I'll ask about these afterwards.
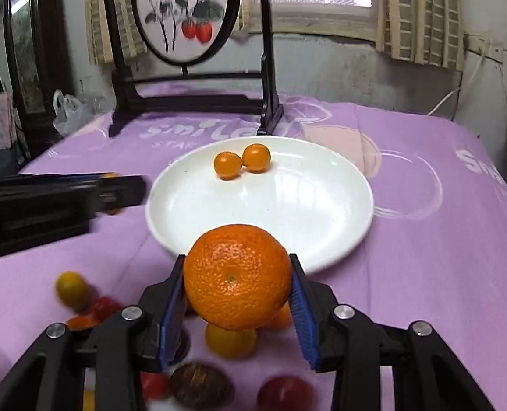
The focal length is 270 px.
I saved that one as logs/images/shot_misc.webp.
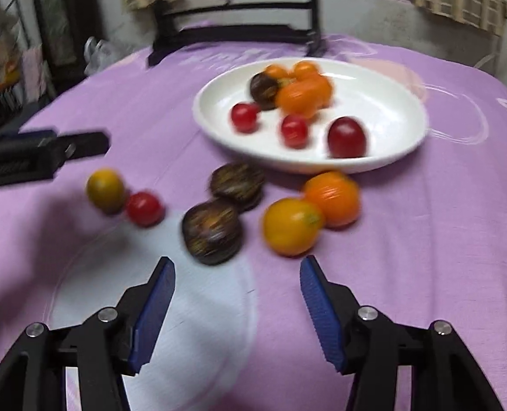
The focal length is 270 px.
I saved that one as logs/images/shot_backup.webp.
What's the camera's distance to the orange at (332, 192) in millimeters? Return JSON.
{"estimate_mm": 177}
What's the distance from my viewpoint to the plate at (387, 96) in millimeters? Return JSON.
{"estimate_mm": 289}
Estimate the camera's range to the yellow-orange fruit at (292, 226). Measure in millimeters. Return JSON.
{"estimate_mm": 161}
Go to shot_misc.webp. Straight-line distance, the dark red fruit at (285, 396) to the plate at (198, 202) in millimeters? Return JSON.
{"estimate_mm": 247}
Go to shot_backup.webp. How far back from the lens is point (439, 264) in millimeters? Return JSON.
{"estimate_mm": 157}
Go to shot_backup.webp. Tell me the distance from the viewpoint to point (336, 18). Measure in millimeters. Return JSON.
{"estimate_mm": 839}
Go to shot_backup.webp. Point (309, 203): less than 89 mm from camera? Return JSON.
{"estimate": false}
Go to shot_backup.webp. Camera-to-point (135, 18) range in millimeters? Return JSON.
{"estimate_mm": 1127}
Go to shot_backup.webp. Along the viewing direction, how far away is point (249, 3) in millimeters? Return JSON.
{"estimate_mm": 403}
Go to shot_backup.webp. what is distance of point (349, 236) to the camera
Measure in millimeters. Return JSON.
{"estimate_mm": 186}
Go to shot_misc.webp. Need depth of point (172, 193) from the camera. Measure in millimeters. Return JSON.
{"estimate_mm": 331}
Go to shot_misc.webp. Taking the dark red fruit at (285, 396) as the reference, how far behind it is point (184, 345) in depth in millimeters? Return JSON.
{"estimate_mm": 50}
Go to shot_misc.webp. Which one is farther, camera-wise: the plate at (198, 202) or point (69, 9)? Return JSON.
{"estimate": "point (69, 9)"}
